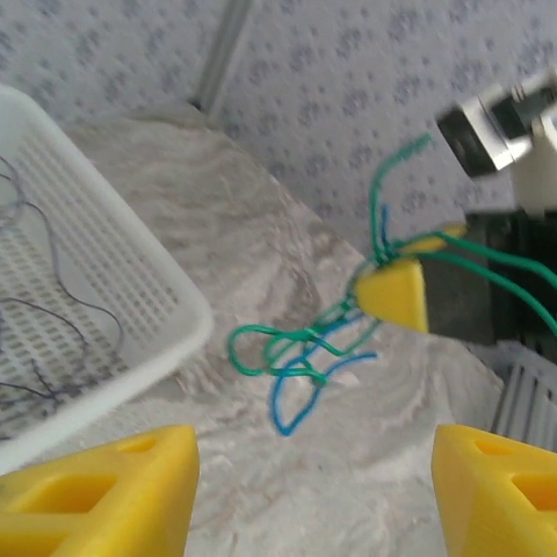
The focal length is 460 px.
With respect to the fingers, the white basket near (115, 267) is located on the left.
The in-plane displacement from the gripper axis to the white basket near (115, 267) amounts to 191 millimetres to the left and 107 millimetres down.
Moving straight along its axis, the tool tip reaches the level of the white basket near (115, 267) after 329 millimetres.
